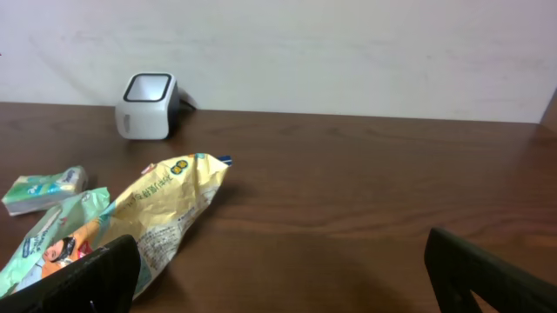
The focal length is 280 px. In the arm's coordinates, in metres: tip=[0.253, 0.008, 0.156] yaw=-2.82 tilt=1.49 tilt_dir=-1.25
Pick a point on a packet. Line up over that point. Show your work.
Packet: pixel (43, 191)
Spot straight below the gripper: below the image
Offset right in the image ≈ -0.265 m
Offset up in the image ≈ 0.194 m
Image right, in the arm's axes = (cos(yaw), sin(yaw)) = (cos(-2.82), sin(-2.82)) = (-0.949, -0.316)
Image up, in the arm's axes = (-sin(yaw), cos(yaw)) = (0.316, -0.949)
Move = offset right × image right + offset up × image up = -0.265 × (-0.949, -0.316) + 0.194 × (0.316, -0.949) = (0.313, -0.100) m
New position = tip + move = (0.253, 0.008) + (0.313, -0.100) = (0.566, -0.092) m
Length of the move = √(0.313² + (-0.100)²) = 0.329 m
Lined up before the move (within 0.02 m)? 0.329 ≥ 0.02, so no
